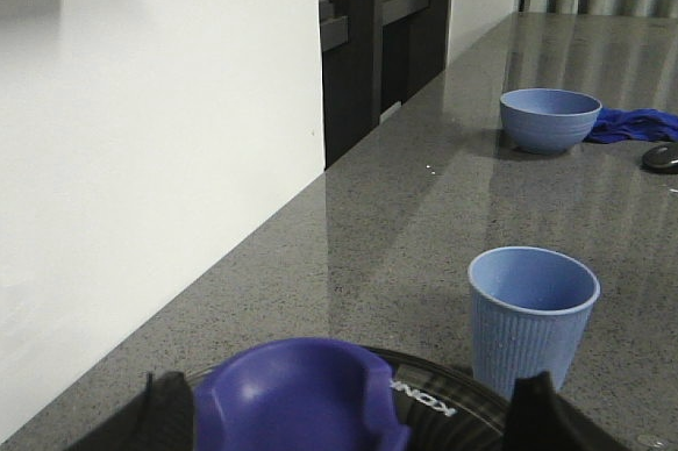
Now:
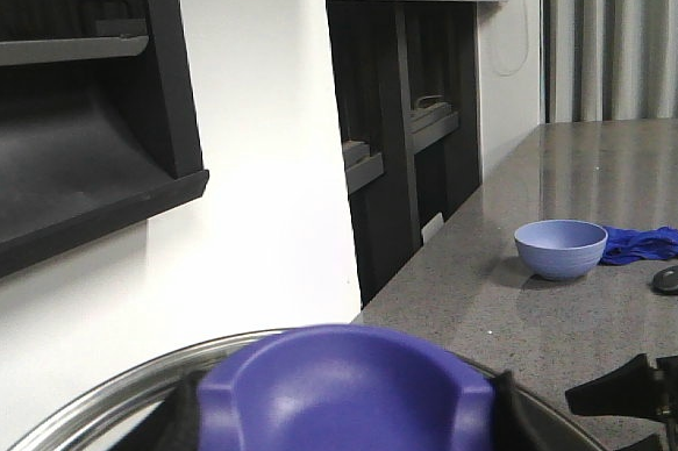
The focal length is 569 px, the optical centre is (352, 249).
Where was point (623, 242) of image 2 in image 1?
[611, 119]
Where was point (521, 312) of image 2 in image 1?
[503, 181]
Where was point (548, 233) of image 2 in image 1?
[537, 99]
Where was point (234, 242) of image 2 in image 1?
[182, 41]
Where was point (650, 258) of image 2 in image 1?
[637, 138]
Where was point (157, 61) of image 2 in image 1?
out of view
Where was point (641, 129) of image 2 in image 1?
[616, 24]
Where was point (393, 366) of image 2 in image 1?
moved
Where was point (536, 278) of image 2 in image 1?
[518, 150]
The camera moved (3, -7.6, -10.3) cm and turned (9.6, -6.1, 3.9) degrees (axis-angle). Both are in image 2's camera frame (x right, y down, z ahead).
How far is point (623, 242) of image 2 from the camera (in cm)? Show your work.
In image 1: (611, 119)
Lens distortion: small
Corrected for the turn = (611, 119) rotated by (-9.6, 6.1, -3.9) degrees = (673, 192)
Shift in x = 673 − 623 = 50 px
Pixels from centre = 673 − 352 = 321 px
Depth = (focal length × move right − pixels from centre × move ahead) ÷ shift = (569 × 3 − 321 × (-10.3)) ÷ 50 = (1707 − (-3306.3)) ÷ 50 = 5013.3 ÷ 50 = 100.3 cm
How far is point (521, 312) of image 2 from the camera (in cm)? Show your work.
In image 1: (503, 181)
Lens distortion: small
Corrected for the turn = (503, 181) rotated by (-9.6, 6.1, -3.9) degrees = (567, 264)
Shift in y = 264 − 312 = -48 px
Pixels from centre = 264 − 249 = 15 px
Depth = (focal length × move down − pixels from centre × move ahead) ÷ shift = (569 × (-7.6) − 15 × (-10.3)) ÷ (-48) = (-4324.4 − (-154.5)) ÷ (-48) = -4169.9 ÷ (-48) = 86.9 cm
